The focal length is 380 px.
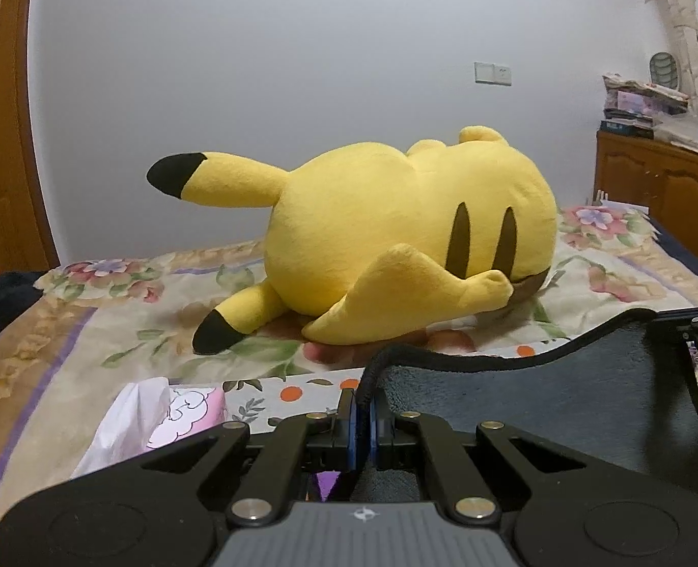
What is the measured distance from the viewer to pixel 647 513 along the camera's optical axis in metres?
0.042

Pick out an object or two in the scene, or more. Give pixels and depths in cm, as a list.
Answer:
- dark grey fleece towel (541, 405): 18.6 cm

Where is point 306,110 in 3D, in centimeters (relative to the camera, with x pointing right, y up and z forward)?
(-16.7, 66.0, 133.6)

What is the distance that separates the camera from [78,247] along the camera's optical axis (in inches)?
55.22

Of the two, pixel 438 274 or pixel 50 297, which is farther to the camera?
pixel 50 297

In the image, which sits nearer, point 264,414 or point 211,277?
point 264,414

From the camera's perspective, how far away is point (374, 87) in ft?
4.351

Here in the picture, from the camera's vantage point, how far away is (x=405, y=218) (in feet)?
1.351

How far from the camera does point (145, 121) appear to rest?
1251mm

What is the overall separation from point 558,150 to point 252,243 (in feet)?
4.814

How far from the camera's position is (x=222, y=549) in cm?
4.6

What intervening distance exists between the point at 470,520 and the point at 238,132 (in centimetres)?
149.3

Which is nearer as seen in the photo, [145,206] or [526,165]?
[526,165]

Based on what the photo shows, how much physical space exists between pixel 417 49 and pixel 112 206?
1394mm

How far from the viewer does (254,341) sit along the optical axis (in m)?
0.463

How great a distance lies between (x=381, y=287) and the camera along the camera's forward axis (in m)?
0.346

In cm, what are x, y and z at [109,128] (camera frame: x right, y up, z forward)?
(-98.1, 64.9, 122.9)

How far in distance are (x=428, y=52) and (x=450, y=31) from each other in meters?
0.141
